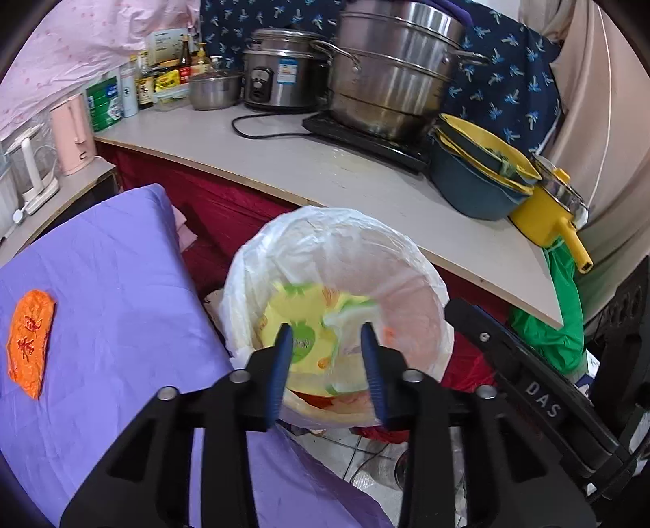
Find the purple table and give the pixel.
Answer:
[102,284]

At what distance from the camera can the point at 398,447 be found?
2.456ft

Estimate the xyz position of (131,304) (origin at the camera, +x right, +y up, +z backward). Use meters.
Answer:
(-0.235, -0.049, -0.232)

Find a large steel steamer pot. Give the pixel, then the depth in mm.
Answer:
(390,69), 341 mm

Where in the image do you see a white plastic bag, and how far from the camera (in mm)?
[325, 232], 332 mm

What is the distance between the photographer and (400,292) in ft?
1.141

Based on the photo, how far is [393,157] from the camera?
0.457m

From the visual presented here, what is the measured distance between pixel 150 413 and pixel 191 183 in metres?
0.590

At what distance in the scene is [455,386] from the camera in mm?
562

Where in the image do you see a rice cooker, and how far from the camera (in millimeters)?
(280, 73), 511 millimeters

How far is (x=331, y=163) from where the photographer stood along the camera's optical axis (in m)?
0.440

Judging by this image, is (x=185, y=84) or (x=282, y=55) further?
(x=185, y=84)

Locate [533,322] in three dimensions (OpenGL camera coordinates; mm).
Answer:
(456, -129, -397)

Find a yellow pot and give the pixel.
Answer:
[557,211]

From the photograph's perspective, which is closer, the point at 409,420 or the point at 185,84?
the point at 409,420

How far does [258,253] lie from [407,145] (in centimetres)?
40.0

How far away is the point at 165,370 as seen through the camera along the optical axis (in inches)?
7.83

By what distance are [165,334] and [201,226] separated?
509mm

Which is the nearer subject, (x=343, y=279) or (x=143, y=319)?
(x=143, y=319)

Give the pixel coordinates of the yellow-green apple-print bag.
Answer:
(309, 329)

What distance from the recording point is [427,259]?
332 mm

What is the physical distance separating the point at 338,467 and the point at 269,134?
41.67 inches

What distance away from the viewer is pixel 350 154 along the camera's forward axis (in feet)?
1.576
